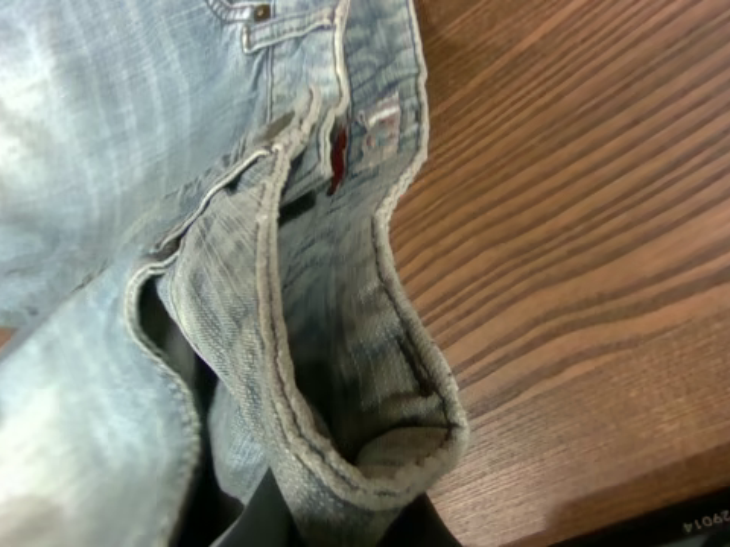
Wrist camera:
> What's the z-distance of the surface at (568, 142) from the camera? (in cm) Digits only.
22.4
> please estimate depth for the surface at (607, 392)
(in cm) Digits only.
24.5
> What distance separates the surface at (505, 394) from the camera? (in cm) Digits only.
26.0
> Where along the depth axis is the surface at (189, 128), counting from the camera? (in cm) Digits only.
27.5
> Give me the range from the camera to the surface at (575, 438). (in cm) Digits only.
25.5
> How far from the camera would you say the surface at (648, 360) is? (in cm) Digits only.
23.6
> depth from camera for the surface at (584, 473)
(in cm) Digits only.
25.8
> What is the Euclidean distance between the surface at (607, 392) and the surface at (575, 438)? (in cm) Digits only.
3.0
